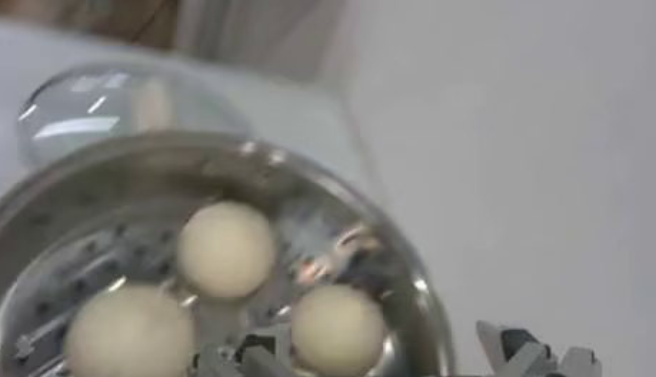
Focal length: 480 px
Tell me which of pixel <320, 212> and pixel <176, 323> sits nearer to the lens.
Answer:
pixel <176, 323>
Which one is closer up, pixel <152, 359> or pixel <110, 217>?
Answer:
pixel <152, 359>
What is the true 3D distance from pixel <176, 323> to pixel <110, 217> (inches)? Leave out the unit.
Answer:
4.8
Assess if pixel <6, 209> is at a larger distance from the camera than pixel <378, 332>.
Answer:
Nope
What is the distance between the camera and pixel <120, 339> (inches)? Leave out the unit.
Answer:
10.6
